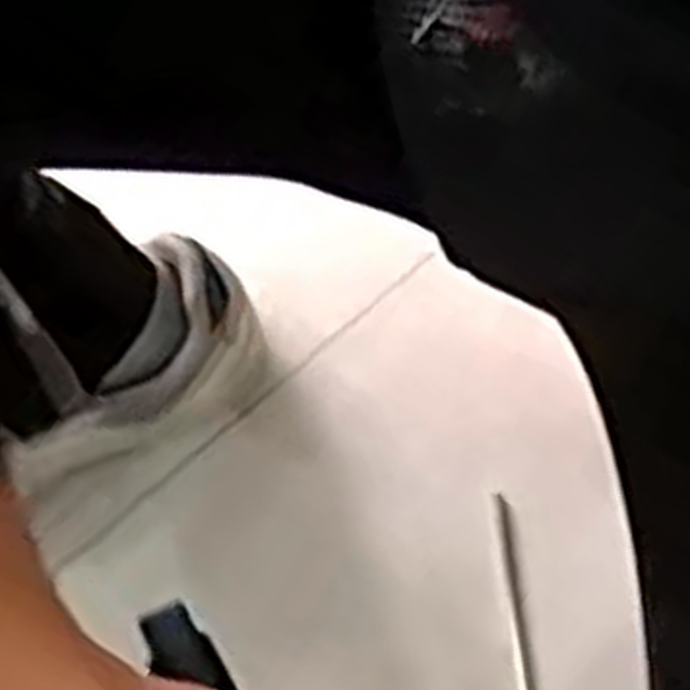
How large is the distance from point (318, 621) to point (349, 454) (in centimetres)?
8.7

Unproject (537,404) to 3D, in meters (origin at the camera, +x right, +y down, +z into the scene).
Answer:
(0.101, 0.031, 0.761)

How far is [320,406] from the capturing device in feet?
2.53

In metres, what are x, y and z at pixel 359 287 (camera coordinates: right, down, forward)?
(0.008, -0.031, 0.792)

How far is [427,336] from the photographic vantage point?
776mm

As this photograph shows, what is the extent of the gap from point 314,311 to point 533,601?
7.53 inches

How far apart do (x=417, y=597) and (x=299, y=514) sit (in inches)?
2.87

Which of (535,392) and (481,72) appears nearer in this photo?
(481,72)

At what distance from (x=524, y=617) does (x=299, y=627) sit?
11.2 centimetres

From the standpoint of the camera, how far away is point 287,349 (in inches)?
30.86

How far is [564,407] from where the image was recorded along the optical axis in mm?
762

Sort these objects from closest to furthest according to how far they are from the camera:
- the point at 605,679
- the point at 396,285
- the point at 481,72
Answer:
the point at 481,72, the point at 605,679, the point at 396,285

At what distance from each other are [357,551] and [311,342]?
0.388ft

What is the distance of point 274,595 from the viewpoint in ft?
2.39

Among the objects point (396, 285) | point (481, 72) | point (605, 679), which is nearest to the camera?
point (481, 72)

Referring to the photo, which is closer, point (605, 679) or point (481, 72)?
point (481, 72)

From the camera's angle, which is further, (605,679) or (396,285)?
(396,285)

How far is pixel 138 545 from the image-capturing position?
740 millimetres

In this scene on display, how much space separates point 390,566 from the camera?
2.416 ft

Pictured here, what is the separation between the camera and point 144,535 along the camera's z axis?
2.435 feet

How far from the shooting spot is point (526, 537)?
0.74 metres

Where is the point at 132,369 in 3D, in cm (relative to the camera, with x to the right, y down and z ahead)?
(-9.9, 1.1, 69.7)

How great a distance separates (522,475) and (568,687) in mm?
108
